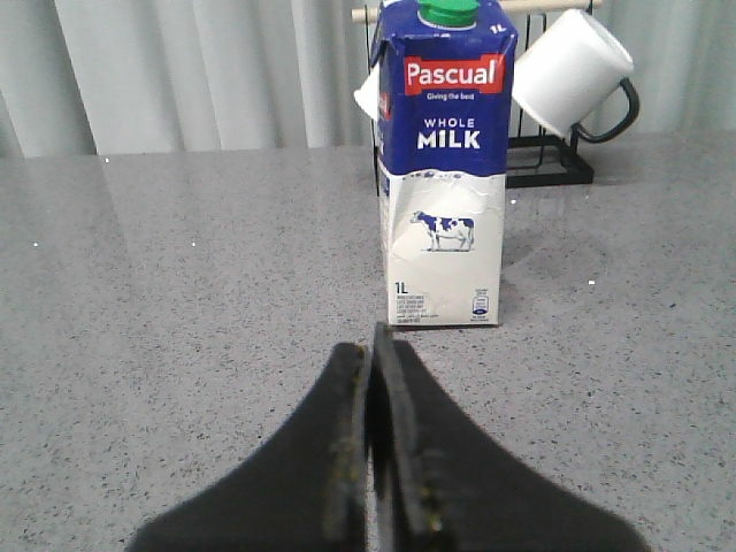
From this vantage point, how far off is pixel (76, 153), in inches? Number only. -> 31.3
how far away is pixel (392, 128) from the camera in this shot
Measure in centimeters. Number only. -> 32.1
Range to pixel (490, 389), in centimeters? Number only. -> 33.3
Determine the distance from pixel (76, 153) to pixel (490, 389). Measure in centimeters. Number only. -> 70.1
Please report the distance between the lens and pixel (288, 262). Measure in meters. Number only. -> 0.484
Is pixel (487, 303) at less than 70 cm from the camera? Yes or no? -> yes
